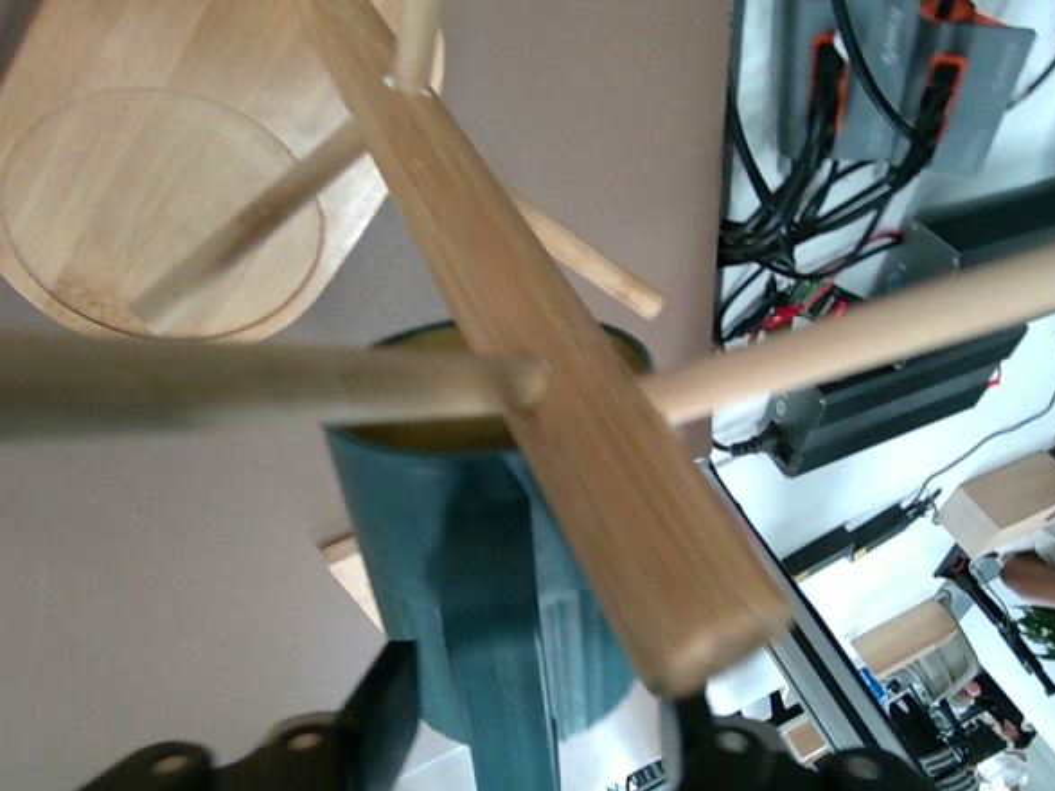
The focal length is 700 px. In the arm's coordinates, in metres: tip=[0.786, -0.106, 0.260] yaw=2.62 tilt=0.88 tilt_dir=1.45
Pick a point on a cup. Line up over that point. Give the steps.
Cup: pixel (468, 595)
Spot straight below the gripper: (537, 702)
Offset right in the picture ≈ -0.008 m
Offset up in the picture ≈ 0.044 m
Picture right, in the arm's axes = (cos(yaw), sin(yaw)) = (cos(2.62), sin(2.62)) = (-0.867, 0.498)
Picture up, in the arm's axes = (-sin(yaw), cos(yaw)) = (-0.498, -0.867)
Move = offset right × picture right + offset up × picture up = -0.008 × (-0.867, 0.498) + 0.044 × (-0.498, -0.867) = (-0.015, -0.042) m
Target = tip + move = (0.786, -0.106) + (-0.015, -0.042) = (0.771, -0.148) m
Distance to move = √((-0.015)² + (-0.042)²) = 0.045 m
Lined up to begin with (within 0.02 m)? 0.045 ≥ 0.02, so no
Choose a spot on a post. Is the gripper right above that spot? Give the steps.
Post: pixel (540, 360)
Spot straight below the gripper: (537, 702)
Offset right in the picture ≈ 0.017 m
Offset up in the picture ≈ 0.083 m
Picture right, in the arm's axes = (cos(yaw), sin(yaw)) = (cos(2.62), sin(2.62)) = (-0.867, 0.498)
Picture up, in the arm's axes = (-sin(yaw), cos(yaw)) = (-0.498, -0.867)
Move = offset right × picture right + offset up × picture up = 0.017 × (-0.867, 0.498) + 0.083 × (-0.498, -0.867) = (-0.056, -0.063) m
Target = tip + move = (0.786, -0.106) + (-0.056, -0.063) = (0.730, -0.169) m
Distance to move = √((-0.056)² + (-0.063)²) = 0.084 m
Lined up (within 0.02 m)? 0.084 ≥ 0.02, so no
